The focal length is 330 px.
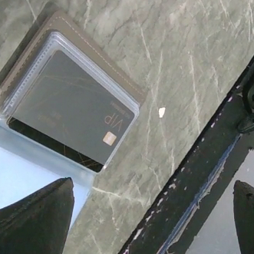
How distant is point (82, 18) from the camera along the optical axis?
0.727 ft

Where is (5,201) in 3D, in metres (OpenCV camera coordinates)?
(-0.075, 0.047, 0.213)

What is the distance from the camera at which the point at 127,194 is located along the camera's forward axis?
12.16 inches

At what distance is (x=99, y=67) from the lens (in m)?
0.231

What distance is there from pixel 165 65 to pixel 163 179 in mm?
119

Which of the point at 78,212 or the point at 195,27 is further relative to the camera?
the point at 195,27

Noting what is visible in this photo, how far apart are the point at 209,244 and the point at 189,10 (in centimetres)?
33.3

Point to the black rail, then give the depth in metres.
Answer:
(202, 161), 0.378 metres

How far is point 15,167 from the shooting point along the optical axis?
21.0 cm

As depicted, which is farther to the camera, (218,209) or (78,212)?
(218,209)

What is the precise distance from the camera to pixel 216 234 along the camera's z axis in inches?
18.61

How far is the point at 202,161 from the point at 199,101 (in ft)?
0.260

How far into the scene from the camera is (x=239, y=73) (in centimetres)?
37.2

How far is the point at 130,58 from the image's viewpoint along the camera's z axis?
25.8cm

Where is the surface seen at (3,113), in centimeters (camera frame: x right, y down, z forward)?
(-6.9, -0.7, 19.8)

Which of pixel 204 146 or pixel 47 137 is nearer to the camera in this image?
pixel 47 137

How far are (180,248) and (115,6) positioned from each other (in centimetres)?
29.9

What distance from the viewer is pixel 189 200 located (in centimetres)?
38.9
